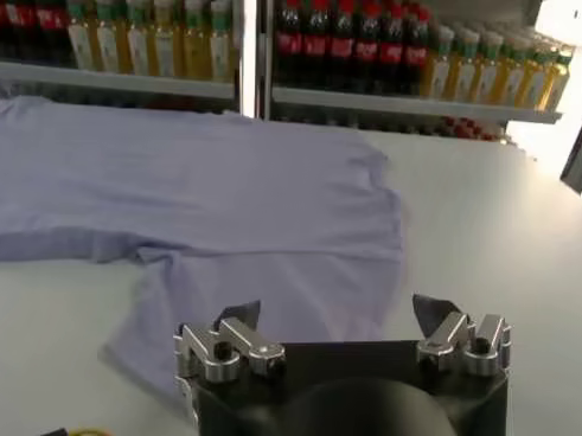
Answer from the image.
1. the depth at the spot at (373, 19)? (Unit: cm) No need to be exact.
105 cm
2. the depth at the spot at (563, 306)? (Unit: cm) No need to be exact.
30 cm
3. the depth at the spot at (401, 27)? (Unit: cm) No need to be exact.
105 cm
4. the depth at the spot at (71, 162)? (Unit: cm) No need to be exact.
47 cm
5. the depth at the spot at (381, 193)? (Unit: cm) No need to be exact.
45 cm
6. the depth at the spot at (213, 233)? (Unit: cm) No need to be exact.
36 cm
